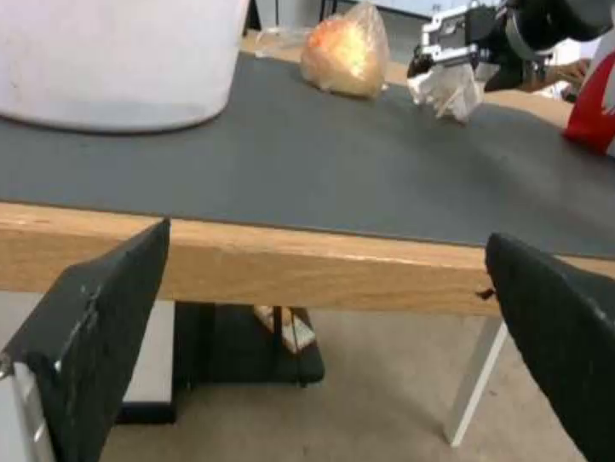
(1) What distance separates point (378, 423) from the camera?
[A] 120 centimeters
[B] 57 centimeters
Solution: A
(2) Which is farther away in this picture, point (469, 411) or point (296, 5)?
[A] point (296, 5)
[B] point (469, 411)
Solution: A
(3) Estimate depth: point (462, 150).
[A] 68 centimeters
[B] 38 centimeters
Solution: B
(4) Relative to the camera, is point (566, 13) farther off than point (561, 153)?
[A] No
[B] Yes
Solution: A
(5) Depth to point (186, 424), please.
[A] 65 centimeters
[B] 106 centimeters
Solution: B
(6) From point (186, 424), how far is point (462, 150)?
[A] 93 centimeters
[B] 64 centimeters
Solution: A
